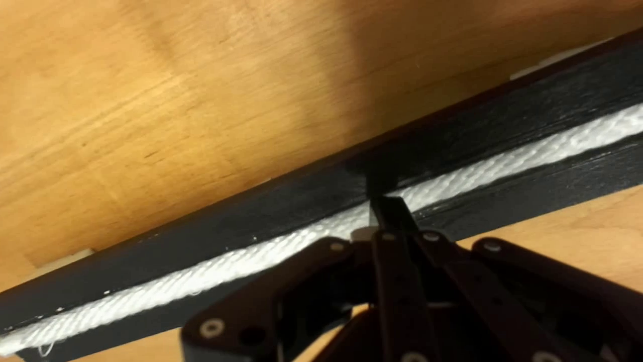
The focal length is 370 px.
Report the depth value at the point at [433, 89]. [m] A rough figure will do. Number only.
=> 0.22
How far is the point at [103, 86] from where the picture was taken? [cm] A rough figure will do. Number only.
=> 24
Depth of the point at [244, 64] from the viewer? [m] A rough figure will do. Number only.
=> 0.22
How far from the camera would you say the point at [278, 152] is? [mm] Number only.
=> 246
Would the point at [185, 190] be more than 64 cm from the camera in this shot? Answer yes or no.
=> No.
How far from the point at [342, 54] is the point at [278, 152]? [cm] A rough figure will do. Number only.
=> 7
